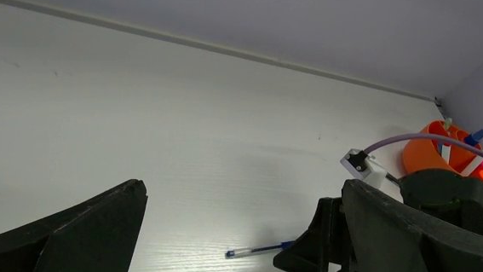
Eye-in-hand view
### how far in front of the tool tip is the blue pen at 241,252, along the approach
3.7 in.

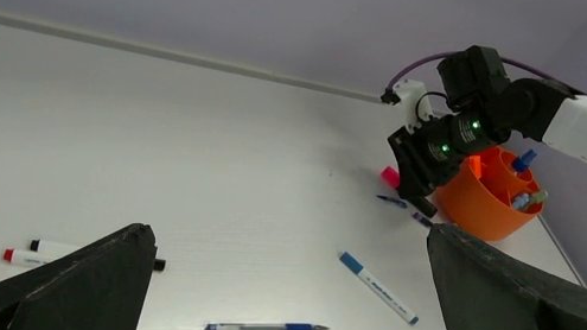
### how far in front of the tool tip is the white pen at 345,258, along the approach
8.3 in.

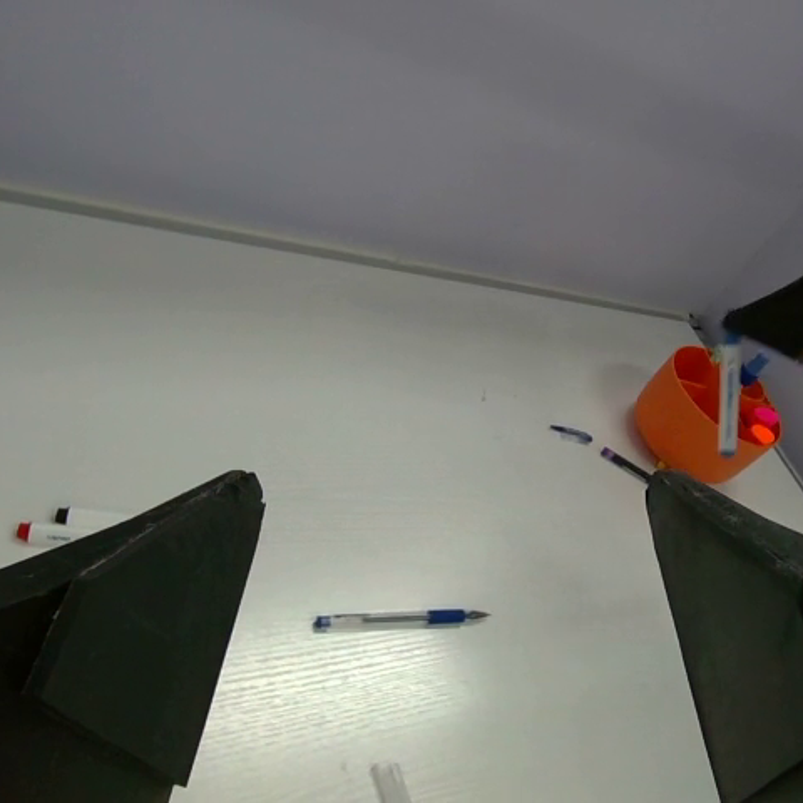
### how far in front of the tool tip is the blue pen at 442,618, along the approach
4.2 in.

